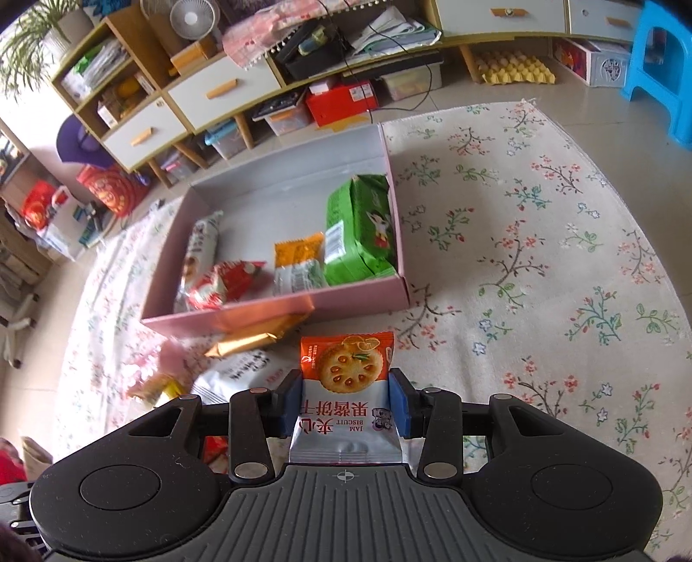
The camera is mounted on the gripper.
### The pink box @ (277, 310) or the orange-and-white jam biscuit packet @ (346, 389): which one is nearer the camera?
The orange-and-white jam biscuit packet, I think.

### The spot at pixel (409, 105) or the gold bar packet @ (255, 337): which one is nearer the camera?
The gold bar packet @ (255, 337), I think.

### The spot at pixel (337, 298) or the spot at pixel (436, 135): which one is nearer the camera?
The spot at pixel (337, 298), I think.

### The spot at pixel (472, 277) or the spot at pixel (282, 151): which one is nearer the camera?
The spot at pixel (472, 277), I think.

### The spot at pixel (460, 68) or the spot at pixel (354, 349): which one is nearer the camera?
The spot at pixel (354, 349), I think.

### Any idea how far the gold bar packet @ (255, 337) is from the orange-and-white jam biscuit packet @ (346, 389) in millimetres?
Around 123 mm.

